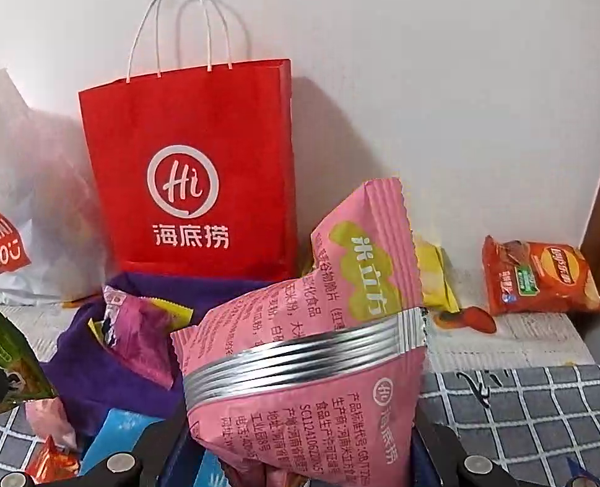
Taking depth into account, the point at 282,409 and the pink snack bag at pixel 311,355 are 0.013 m apart.
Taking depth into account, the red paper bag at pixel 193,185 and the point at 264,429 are 0.351 m apart.
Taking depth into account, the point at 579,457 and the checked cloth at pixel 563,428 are 0.036 m apart.
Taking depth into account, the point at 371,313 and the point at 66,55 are 0.546 m apart.
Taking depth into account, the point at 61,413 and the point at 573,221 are 0.685 m apart.
